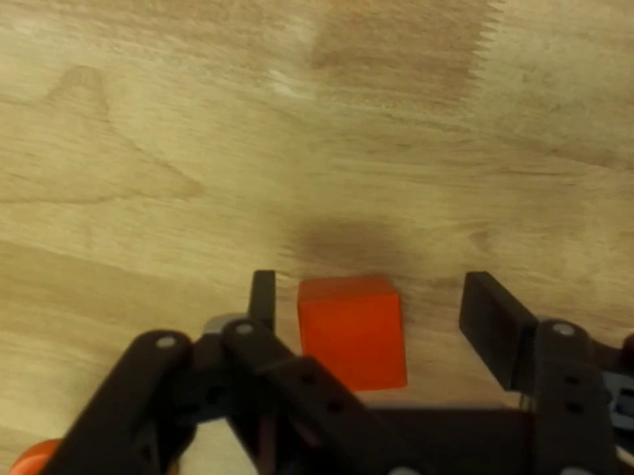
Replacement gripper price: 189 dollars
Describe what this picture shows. A black robotic gripper is open around a red-orange cube on a light wooden surface, with part of a rounded orange object at the lower left corner.
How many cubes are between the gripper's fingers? One
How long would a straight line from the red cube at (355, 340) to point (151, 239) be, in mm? 85mm.
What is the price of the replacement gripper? 189 dollars
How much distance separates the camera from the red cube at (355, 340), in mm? 155mm.
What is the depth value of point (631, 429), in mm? 121mm.
